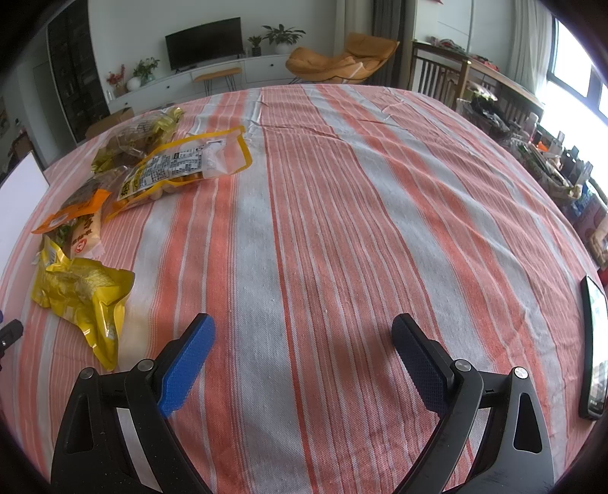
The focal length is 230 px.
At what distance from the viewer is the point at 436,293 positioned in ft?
0.42

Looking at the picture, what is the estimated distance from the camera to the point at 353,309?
0.409 feet

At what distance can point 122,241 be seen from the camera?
0.16m

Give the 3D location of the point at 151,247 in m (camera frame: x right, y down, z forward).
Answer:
(-0.114, -0.004, 0.153)

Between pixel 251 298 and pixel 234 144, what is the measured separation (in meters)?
0.15

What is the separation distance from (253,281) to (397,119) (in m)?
0.33

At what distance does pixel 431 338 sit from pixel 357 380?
49mm

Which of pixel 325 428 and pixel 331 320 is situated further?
pixel 331 320

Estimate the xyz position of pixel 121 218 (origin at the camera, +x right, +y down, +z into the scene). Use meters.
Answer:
(-0.172, -0.032, 0.176)

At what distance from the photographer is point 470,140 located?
279 mm

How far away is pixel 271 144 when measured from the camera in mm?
236

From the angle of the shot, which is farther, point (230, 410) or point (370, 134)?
point (370, 134)

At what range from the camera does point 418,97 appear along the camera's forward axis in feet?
1.35

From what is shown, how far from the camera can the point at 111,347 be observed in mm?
95

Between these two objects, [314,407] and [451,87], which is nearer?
[314,407]

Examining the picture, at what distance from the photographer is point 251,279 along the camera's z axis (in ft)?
0.45

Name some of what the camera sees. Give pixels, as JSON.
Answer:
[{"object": "dark phone", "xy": [595, 346]}]

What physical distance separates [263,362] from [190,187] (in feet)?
0.54
